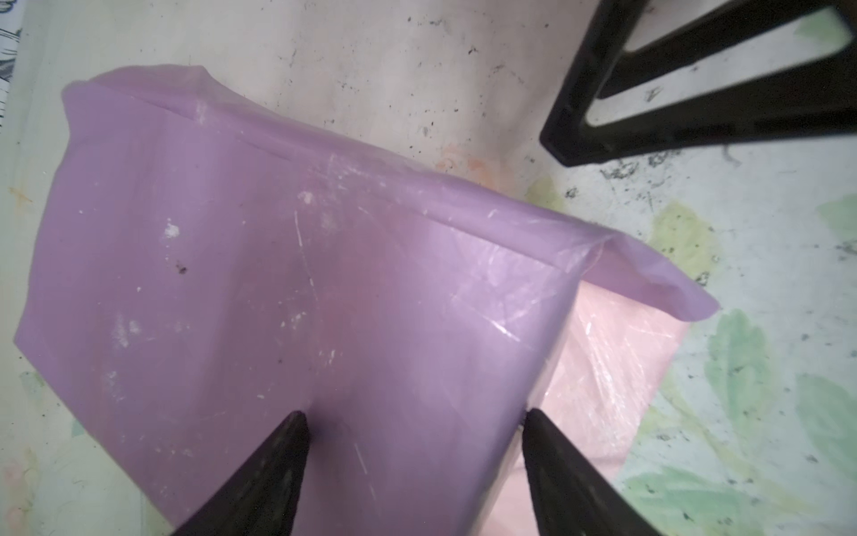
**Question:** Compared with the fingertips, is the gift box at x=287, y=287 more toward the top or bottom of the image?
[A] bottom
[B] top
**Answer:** B

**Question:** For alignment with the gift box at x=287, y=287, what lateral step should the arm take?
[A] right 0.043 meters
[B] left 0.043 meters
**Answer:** B

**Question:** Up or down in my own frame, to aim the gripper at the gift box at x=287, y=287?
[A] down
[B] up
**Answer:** B

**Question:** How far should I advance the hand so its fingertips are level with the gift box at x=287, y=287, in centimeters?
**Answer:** 2.5 centimeters

